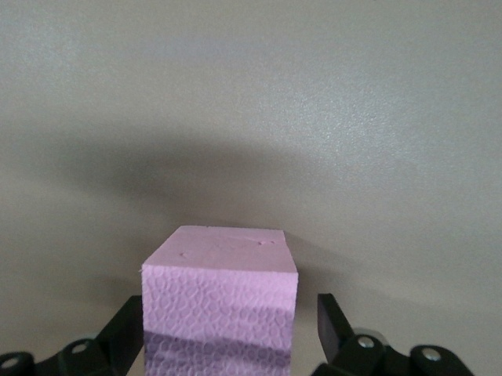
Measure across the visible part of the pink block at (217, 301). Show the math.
Physical size ≈ 5.6 cm
Endpoints: (143, 301), (295, 301)
Apparent size = 295 - 143 = 152 px
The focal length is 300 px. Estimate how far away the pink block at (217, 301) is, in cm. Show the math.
Distance = focal length × physical size / apparent size = 300 × 5.6 / 152 = 11.1 cm
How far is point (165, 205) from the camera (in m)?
0.170
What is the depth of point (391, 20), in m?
0.153
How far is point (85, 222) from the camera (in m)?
0.173
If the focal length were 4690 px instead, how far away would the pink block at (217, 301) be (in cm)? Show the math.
Distance = focal length × physical size / apparent size = 4690 × 5.6 / 152 = 172.8 cm
